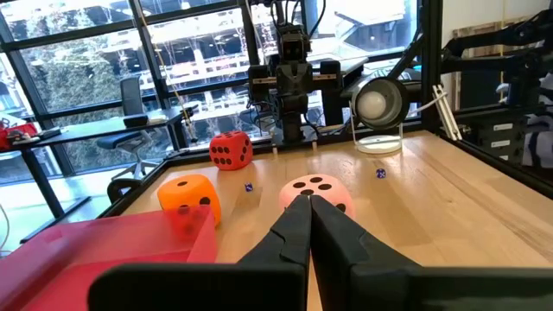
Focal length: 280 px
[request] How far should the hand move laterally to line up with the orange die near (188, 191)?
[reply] 153 mm to the left
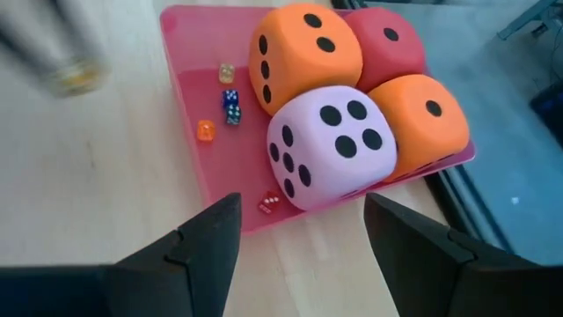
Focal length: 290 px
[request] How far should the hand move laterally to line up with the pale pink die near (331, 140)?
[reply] 26 mm to the right
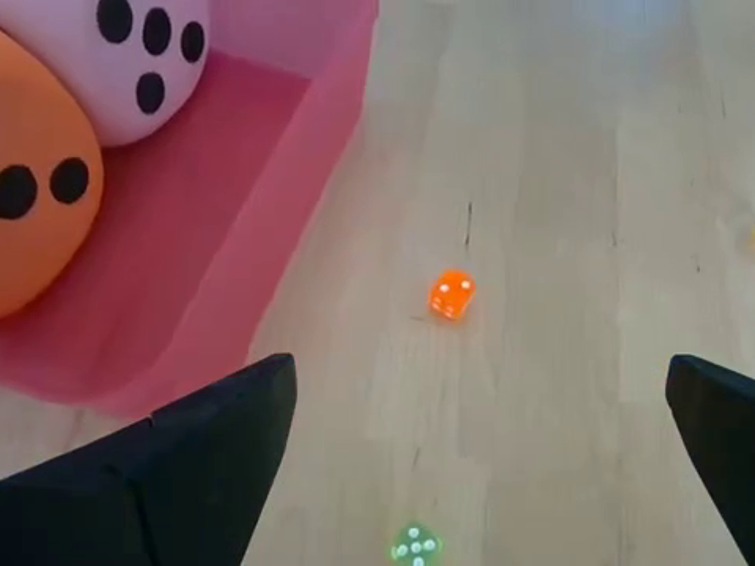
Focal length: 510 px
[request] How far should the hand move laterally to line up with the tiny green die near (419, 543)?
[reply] 14 mm to the left
